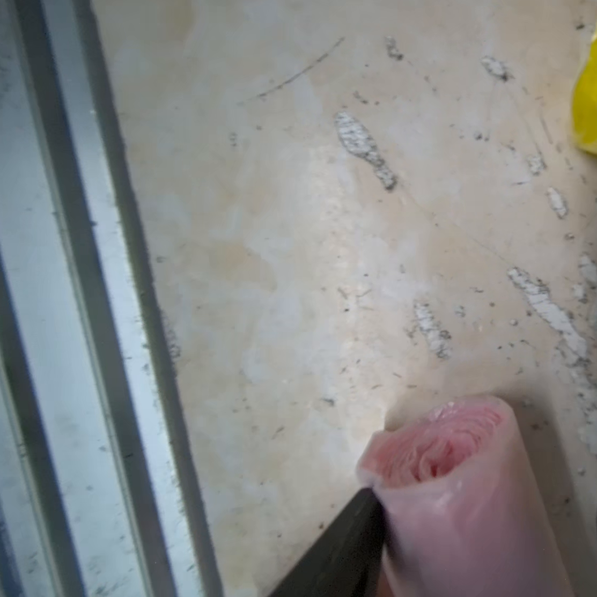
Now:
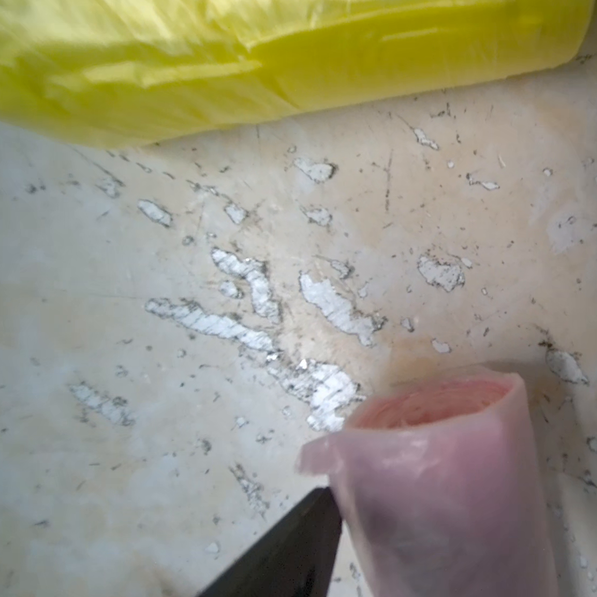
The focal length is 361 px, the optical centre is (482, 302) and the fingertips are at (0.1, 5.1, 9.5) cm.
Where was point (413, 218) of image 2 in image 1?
out of view
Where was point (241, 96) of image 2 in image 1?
out of view
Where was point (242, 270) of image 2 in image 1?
[596, 281]
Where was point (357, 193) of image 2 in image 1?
out of view
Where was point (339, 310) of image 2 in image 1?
out of view
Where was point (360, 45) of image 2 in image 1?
out of view
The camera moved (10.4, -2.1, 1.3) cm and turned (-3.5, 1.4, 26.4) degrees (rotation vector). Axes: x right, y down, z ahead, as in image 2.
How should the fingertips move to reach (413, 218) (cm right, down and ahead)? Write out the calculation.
In image 1: out of view, so can't triangulate
Depth ≈ 11.8 cm
Right of the camera ≈ -2.3 cm
Down from the camera ≈ -2.6 cm
Offset = (right, down, depth) - fingertips = (-2.3, -2.6, 11.8) - (0.1, 5.1, 9.5) = (-2.4, -7.7, 2.3) cm
Would closing now pinch that exact spot? no
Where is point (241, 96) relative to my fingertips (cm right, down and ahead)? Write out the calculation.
In image 1: out of view, so can't triangulate
Depth ≈ 8.5 cm
Right of the camera ≈ -5.7 cm
Down from the camera ≈ -4.5 cm
Offset = (right, down, depth) - fingertips = (-5.7, -4.5, 8.5) - (0.1, 5.1, 9.5) = (-5.8, -9.6, -1.0) cm
Would closing now pinch that exact spot? no
